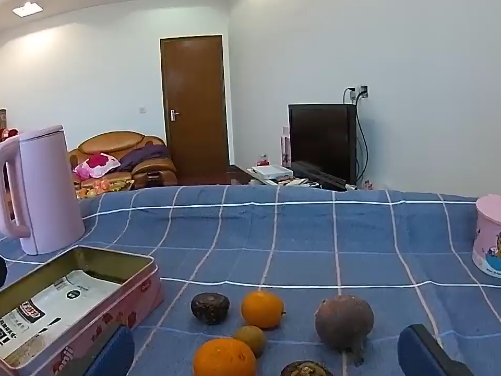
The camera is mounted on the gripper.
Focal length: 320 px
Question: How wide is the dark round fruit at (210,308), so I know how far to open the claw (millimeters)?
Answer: About 36 millimeters

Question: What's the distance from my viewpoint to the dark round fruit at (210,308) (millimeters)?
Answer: About 292 millimeters

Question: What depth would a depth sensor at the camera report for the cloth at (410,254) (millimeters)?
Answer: About 411 millimeters

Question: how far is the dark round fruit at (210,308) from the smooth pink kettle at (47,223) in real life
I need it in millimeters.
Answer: About 380 millimeters

